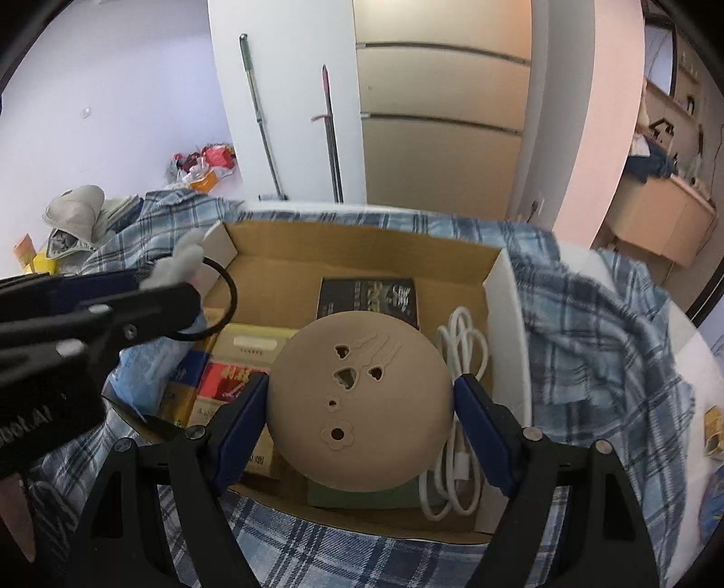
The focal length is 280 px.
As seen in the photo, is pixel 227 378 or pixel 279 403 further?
pixel 227 378

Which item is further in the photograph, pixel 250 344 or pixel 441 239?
pixel 441 239

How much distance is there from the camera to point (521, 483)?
0.050 metres

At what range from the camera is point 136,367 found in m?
0.117

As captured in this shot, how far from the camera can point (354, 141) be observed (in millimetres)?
1267

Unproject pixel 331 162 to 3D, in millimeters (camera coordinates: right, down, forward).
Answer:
(-122, -591, 1070)

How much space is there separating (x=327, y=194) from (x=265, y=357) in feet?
5.166

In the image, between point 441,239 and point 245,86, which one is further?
point 245,86

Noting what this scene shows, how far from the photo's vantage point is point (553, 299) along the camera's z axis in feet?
0.625

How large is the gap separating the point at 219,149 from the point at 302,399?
2.966 meters

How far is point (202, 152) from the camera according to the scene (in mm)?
2214

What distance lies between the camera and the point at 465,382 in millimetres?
101

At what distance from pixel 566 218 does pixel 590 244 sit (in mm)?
206

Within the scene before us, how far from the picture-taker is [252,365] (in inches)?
5.80

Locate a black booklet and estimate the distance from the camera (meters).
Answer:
[369, 294], 0.180 meters

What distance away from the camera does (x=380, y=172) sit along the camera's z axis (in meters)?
0.886

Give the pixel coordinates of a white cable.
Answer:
[450,471]

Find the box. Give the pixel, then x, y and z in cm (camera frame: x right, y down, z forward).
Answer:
[502,290], at (9.4, -0.8, 16.8)

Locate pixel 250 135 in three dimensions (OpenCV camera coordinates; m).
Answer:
(-0.648, -0.978, 1.322)

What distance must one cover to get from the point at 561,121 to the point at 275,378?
129.3cm
